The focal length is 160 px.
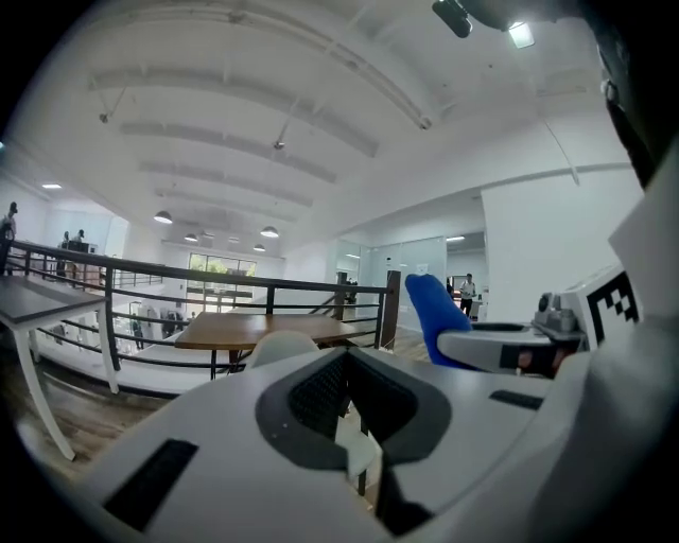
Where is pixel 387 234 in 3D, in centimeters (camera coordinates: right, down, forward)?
(136.1, -107.5, 462.1)

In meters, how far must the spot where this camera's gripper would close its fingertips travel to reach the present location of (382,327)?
2.245

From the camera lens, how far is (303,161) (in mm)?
3166

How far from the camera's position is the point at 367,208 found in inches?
106.91

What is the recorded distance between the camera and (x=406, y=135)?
6.939 ft

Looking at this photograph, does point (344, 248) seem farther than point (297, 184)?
Yes

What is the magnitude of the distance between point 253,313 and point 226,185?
4.179 m

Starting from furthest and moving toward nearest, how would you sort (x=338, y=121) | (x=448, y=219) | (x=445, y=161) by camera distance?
1. (x=448, y=219)
2. (x=338, y=121)
3. (x=445, y=161)

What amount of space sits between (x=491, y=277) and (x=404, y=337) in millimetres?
2383

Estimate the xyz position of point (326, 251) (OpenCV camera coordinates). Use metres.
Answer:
(-0.413, -0.493, 4.113)

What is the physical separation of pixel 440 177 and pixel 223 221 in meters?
6.173

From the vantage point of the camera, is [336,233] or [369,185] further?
[336,233]

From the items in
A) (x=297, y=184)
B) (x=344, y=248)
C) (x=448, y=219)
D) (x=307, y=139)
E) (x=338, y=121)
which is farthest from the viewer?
(x=344, y=248)

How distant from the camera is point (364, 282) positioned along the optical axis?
4.998m

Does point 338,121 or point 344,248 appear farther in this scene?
point 344,248

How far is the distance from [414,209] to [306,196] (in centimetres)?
337.2

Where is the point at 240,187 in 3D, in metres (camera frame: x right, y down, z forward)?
(-2.693, -2.219, 3.540)

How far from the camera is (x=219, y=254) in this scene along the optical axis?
5.084 m

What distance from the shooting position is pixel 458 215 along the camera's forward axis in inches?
115.12

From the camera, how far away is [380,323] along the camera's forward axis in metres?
2.051

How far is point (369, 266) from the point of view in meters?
5.126

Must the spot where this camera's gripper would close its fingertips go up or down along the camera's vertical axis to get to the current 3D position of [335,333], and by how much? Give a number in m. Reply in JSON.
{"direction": "down", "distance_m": 0.313}

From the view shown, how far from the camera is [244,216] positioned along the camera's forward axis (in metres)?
4.984

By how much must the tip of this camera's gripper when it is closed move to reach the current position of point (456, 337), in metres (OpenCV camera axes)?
(0.093, 0.006, 0.008)

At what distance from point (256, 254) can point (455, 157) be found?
6.292 metres

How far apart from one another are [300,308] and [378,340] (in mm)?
1193

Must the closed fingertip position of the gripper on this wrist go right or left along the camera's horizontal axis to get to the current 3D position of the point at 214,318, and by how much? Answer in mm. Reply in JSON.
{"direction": "left", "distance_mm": 797}
